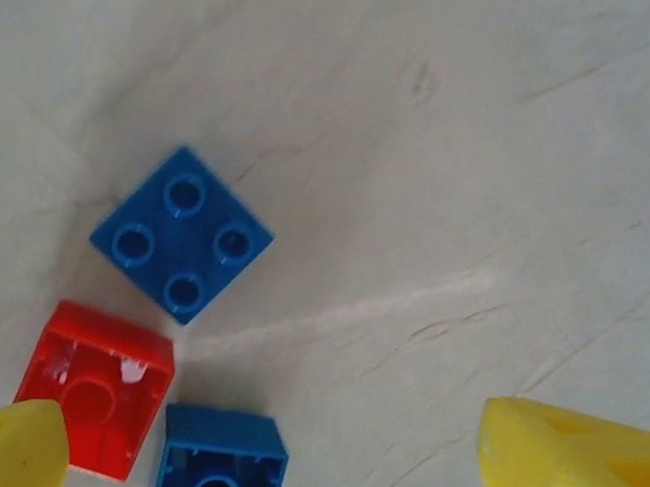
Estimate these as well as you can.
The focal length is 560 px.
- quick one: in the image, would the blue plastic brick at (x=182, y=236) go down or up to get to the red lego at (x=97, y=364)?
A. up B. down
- B
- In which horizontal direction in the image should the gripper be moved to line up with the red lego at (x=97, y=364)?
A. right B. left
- B
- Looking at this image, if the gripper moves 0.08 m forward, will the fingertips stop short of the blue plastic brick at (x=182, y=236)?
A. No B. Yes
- A
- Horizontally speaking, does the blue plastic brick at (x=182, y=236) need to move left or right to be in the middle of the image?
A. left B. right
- B
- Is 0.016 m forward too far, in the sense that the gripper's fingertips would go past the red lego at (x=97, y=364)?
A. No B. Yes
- A
